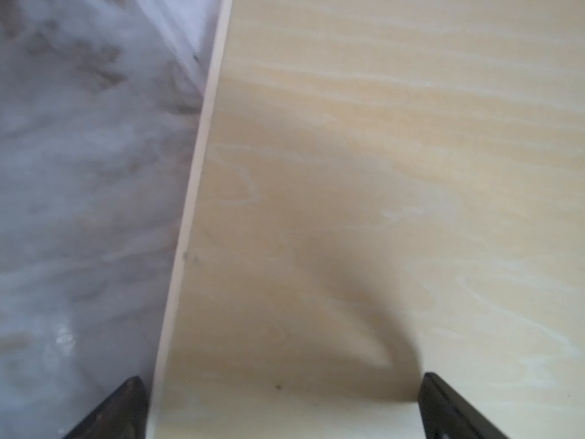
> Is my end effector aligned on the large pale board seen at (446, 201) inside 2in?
no
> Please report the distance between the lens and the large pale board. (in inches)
3.7in
